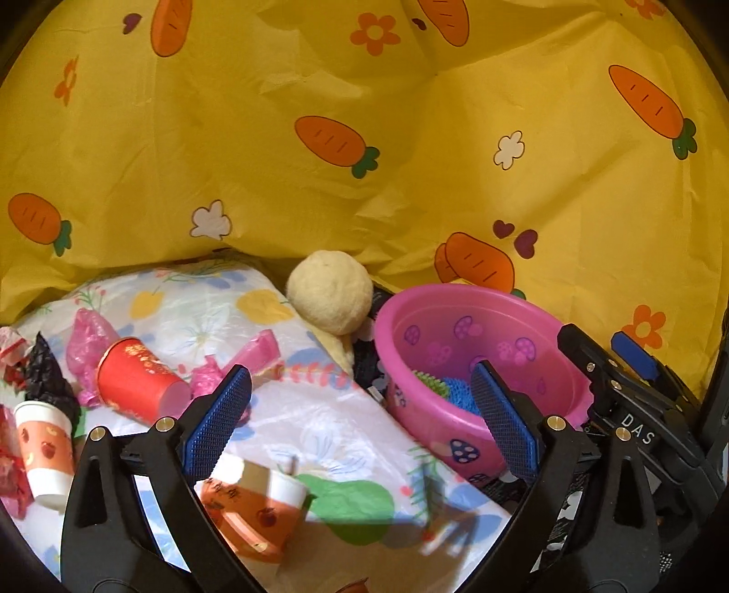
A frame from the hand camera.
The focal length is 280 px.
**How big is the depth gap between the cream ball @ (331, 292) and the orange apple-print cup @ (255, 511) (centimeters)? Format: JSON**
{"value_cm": 29.9}

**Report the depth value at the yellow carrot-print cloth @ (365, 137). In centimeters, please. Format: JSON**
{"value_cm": 44.8}

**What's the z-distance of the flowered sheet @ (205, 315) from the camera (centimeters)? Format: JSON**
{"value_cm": 31.1}

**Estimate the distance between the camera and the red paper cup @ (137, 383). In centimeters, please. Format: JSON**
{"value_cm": 16.6}

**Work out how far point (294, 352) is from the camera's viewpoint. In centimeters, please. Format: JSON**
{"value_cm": 30.2}

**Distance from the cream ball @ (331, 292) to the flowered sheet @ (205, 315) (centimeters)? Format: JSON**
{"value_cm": 18.1}

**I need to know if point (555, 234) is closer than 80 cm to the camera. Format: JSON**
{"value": true}

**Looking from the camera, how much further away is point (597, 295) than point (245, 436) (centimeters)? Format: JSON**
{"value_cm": 10.6}

